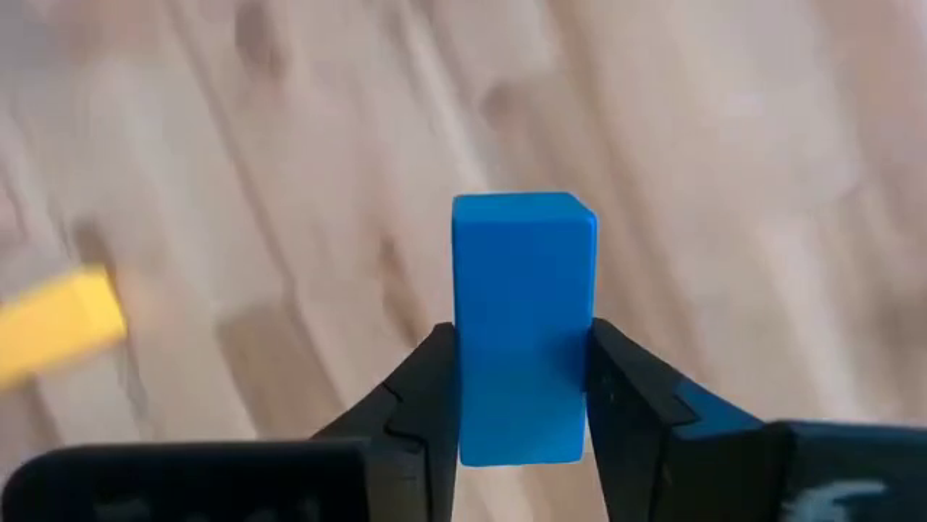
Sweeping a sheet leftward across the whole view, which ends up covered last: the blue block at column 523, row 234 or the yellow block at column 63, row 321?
the yellow block
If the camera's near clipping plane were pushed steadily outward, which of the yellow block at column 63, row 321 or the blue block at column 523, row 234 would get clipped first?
the blue block
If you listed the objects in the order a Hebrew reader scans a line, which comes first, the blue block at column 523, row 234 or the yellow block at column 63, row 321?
the blue block
